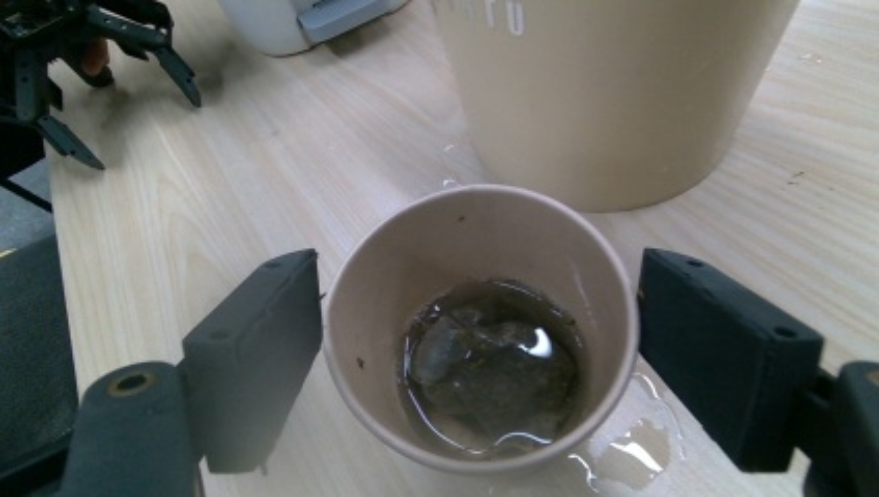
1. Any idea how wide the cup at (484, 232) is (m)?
0.071 m.
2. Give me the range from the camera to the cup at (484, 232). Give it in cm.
13.8 cm.
